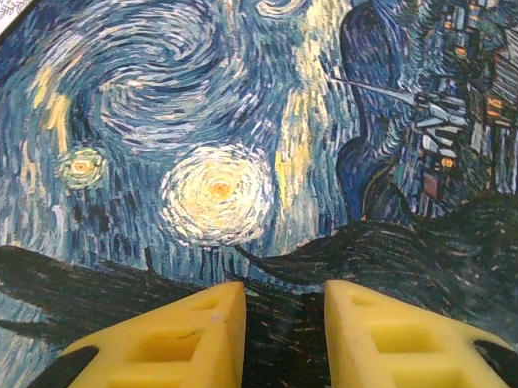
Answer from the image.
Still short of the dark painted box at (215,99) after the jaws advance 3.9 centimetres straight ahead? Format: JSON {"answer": true}
